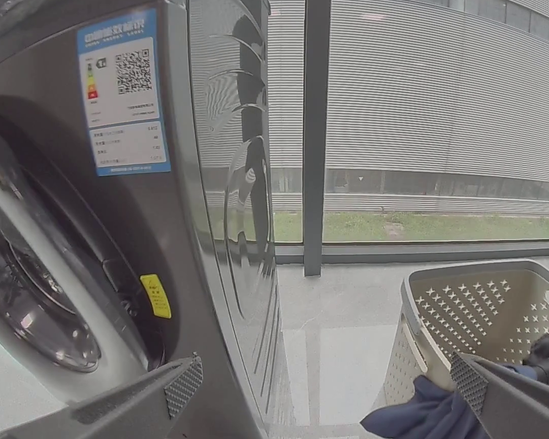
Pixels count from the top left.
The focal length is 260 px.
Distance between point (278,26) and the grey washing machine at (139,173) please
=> ~81.2 cm
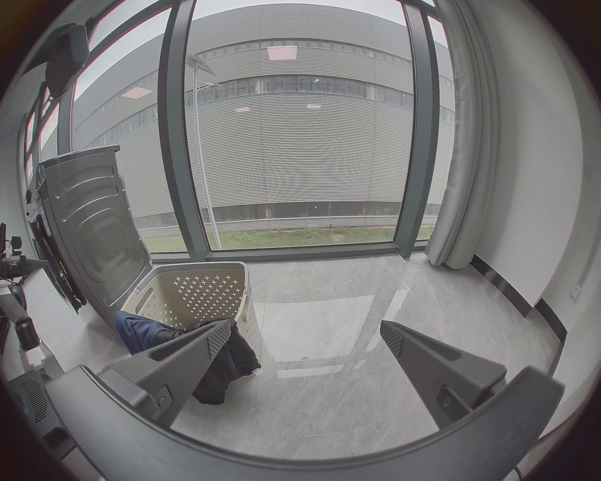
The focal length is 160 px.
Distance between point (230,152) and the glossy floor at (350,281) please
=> ~103.2 cm
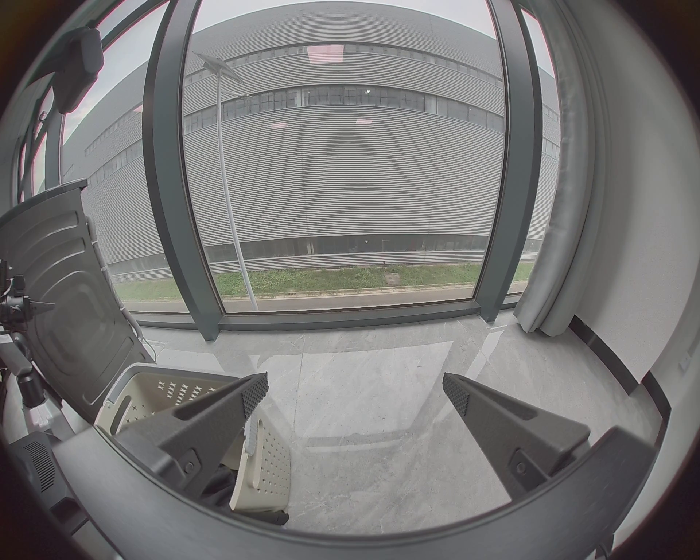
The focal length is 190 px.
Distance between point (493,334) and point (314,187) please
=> ~110.2 cm
